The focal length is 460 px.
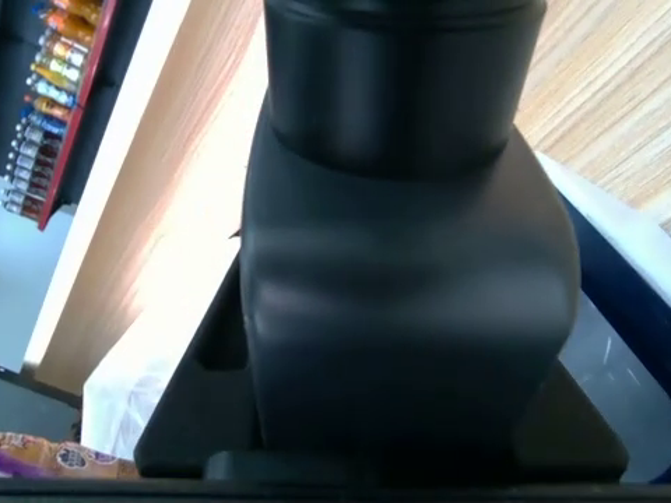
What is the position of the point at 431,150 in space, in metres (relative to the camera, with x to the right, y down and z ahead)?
(0.011, -0.012, 0.054)

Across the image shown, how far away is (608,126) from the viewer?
0.692 ft

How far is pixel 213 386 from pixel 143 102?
29.7cm

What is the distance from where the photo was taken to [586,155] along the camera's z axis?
0.22 m

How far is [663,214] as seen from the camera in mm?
178

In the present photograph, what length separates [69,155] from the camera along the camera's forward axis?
2.05 m

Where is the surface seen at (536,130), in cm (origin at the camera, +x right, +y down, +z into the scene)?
(10.5, -6.3, 24.6)

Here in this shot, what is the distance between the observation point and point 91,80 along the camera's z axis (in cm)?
177.9

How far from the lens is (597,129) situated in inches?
8.48

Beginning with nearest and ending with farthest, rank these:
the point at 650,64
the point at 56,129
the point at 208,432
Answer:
the point at 208,432, the point at 650,64, the point at 56,129

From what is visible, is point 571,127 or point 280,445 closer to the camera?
point 280,445

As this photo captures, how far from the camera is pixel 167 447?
0.07 metres

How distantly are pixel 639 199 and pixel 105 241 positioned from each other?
40.5 cm

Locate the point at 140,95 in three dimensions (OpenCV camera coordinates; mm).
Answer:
(-136, -109, 319)

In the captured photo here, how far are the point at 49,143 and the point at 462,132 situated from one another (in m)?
2.37

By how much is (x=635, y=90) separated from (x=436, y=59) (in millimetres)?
207

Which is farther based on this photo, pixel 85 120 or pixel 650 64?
pixel 85 120

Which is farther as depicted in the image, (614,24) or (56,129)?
(56,129)

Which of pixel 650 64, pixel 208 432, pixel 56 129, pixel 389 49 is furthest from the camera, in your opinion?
pixel 56 129

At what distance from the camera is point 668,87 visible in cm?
19.5

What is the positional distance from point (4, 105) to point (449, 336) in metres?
2.48

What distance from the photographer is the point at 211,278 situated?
0.42 m

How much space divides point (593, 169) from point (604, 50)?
0.07 metres
